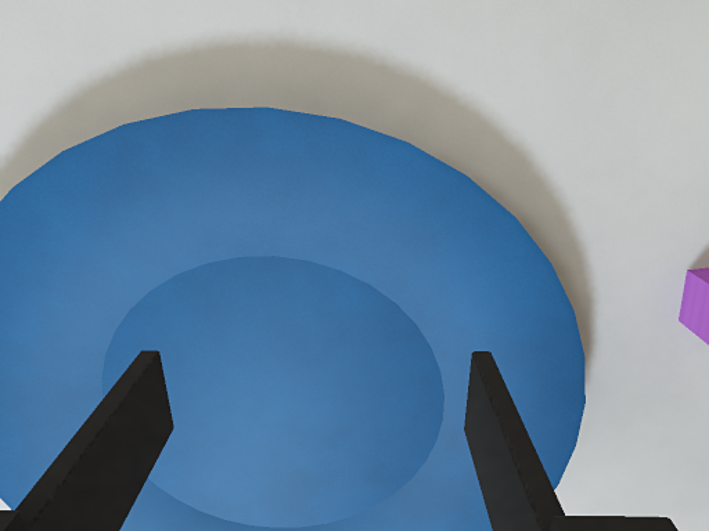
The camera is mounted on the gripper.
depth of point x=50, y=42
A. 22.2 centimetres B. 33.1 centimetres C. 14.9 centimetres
C

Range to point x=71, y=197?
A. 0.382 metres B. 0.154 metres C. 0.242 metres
B

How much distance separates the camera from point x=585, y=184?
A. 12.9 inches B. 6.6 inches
B

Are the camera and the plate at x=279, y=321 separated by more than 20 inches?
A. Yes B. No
B

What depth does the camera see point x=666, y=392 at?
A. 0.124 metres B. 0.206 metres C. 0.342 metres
B

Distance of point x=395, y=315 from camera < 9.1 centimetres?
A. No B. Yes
A

